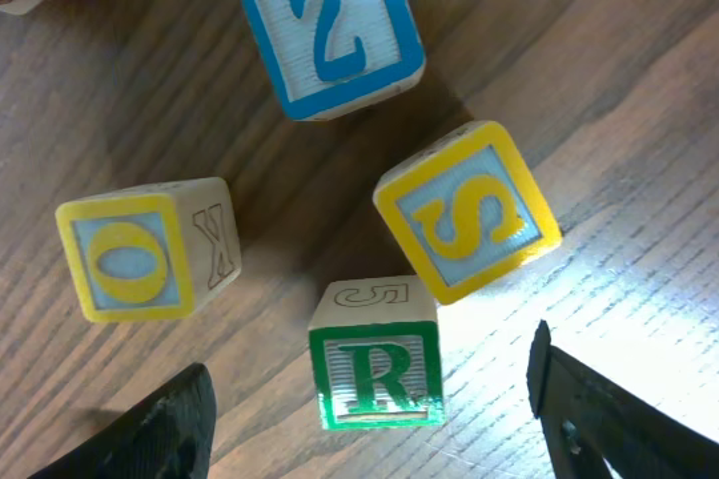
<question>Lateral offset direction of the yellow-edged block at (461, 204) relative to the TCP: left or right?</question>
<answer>Right, as far as I can tell.</answer>
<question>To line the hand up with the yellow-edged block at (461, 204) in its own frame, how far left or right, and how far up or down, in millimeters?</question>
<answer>The alignment correction needed for the yellow-edged block at (461, 204) in the gripper frame is 20 millimeters right and 41 millimeters up.</answer>
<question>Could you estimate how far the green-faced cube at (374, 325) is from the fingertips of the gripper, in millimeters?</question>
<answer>The fingertips are 16 millimeters from the green-faced cube at (374, 325).</answer>
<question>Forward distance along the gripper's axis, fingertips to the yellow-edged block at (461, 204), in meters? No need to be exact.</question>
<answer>0.01 meters in the pointing direction.</answer>
